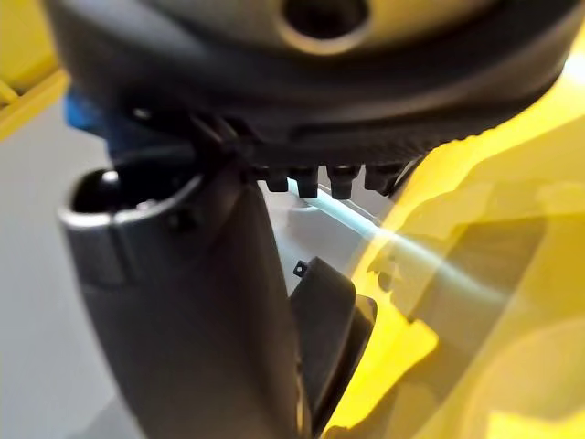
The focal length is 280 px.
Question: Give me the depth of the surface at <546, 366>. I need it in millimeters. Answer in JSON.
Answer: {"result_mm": 113}

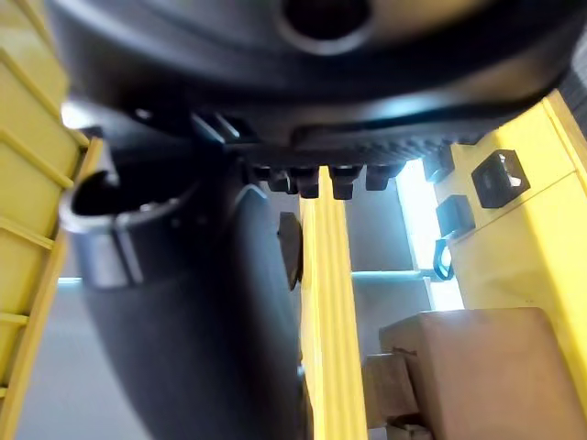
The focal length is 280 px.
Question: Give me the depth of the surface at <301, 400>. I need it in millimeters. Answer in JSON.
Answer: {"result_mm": 88}

